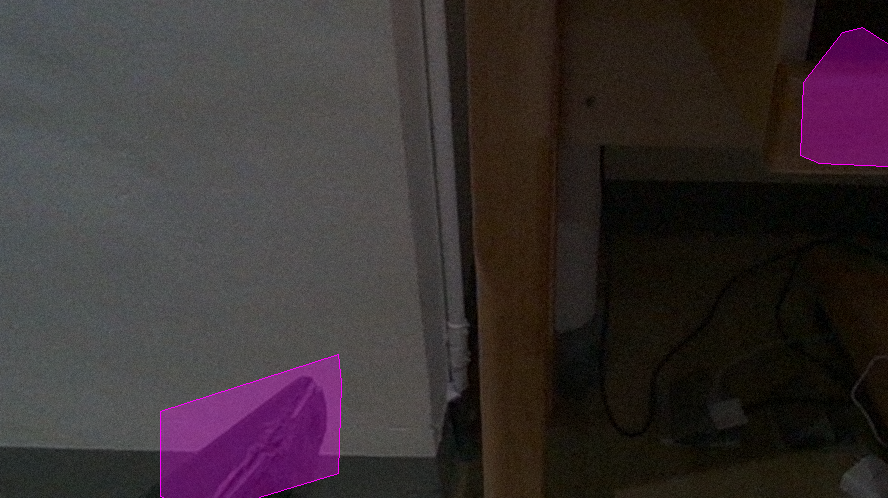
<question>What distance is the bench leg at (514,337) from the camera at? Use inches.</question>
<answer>16.0 inches</answer>
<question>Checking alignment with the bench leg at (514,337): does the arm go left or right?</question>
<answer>Left</answer>
